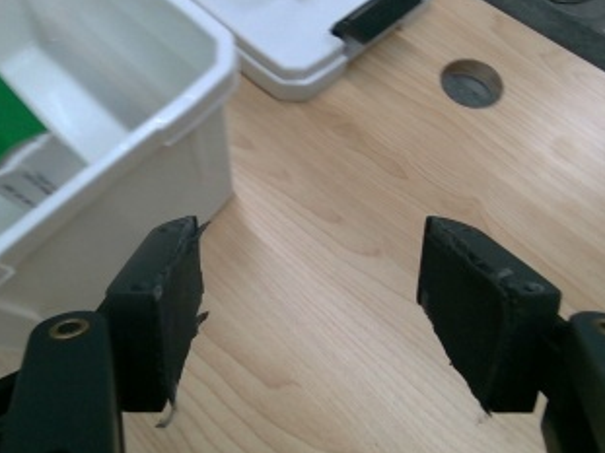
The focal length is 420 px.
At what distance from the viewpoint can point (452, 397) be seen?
9.71 inches

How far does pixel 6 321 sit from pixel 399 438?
20.4 centimetres

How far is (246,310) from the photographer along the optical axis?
0.258m

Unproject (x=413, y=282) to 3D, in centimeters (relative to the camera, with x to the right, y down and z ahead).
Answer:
(6.9, 3.6, 27.2)

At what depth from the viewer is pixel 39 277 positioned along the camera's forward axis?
0.536 ft

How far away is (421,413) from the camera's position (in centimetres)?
24.2

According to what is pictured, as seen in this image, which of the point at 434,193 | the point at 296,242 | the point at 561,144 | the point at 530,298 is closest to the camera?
the point at 530,298

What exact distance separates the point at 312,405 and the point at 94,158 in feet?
0.719

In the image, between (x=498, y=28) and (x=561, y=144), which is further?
(x=498, y=28)

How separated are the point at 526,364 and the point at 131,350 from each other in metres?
0.067

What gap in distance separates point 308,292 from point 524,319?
0.198 metres

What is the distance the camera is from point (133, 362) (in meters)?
0.070

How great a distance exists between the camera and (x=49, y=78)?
1.024ft

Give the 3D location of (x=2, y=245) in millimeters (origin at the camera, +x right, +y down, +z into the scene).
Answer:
(-100, 6, 135)

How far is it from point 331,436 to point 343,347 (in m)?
0.049

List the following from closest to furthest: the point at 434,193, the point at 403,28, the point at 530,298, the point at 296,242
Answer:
the point at 530,298 → the point at 296,242 → the point at 434,193 → the point at 403,28

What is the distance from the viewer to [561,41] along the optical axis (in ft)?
4.001

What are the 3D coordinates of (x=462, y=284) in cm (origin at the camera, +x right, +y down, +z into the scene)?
(3.1, 1.1, 8.5)

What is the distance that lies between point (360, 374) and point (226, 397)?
0.078 metres

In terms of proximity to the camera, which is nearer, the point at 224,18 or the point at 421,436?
the point at 421,436

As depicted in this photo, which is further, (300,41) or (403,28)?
(403,28)

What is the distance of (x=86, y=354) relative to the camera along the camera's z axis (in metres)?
0.059

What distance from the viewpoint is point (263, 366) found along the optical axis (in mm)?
246
